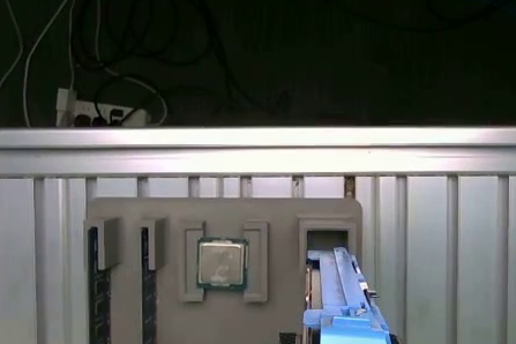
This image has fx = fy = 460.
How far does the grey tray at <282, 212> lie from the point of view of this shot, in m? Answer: The depth is 0.344 meters.
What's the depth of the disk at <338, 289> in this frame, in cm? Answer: Around 18.5 centimeters.
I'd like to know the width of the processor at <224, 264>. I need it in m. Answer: I'd say 0.036 meters.
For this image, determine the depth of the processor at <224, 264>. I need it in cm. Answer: It's roughly 33.1 centimeters from the lens.
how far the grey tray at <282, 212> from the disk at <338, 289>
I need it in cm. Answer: It comes to 16.3 centimeters.
